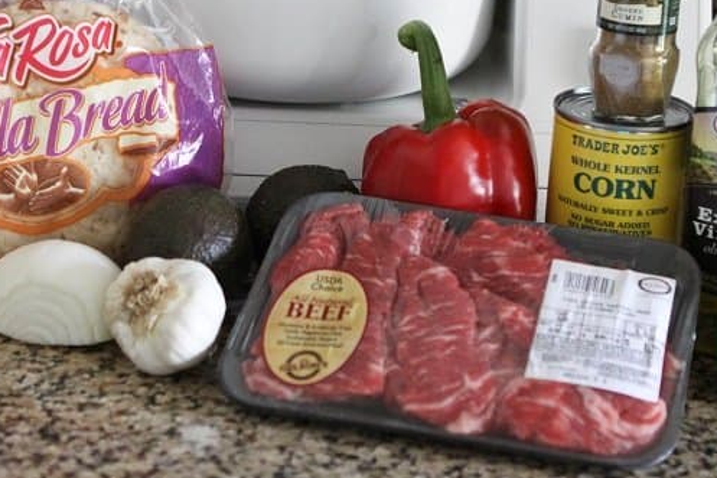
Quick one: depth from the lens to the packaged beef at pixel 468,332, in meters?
0.989 meters
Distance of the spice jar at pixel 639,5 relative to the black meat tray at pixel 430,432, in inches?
9.3 inches
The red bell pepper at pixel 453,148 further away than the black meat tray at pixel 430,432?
yes
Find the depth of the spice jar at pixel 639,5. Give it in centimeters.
103.2 centimeters
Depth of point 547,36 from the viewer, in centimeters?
117.2 centimeters
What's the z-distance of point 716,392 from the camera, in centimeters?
101.1 centimeters
